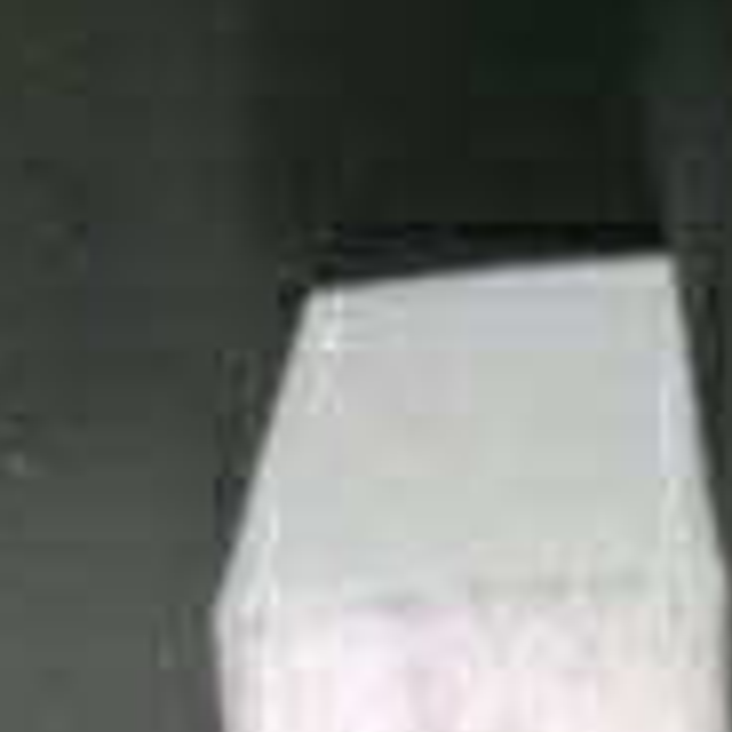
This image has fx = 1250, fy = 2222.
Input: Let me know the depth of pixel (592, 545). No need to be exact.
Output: About 8 centimetres.
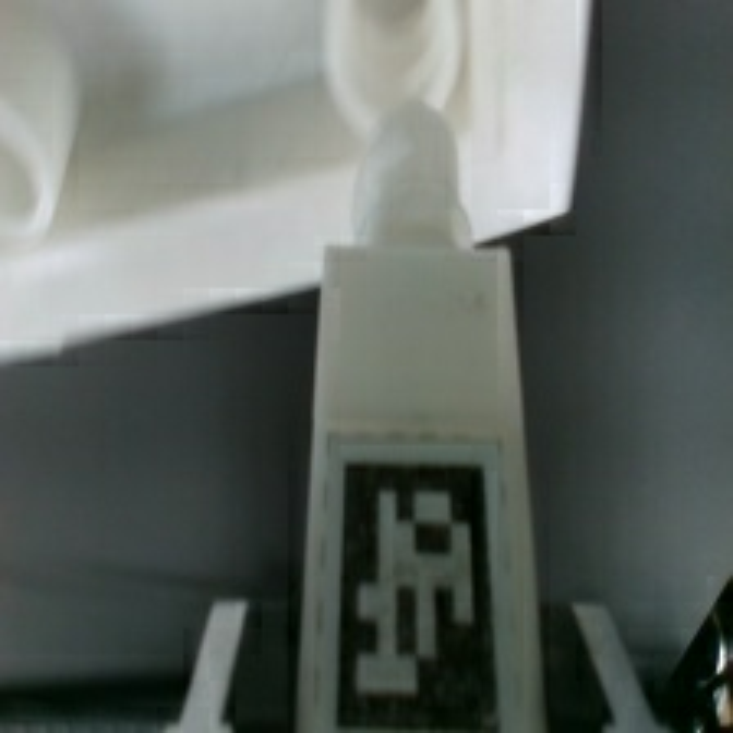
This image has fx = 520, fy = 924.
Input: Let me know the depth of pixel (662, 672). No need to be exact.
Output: About 46 centimetres.
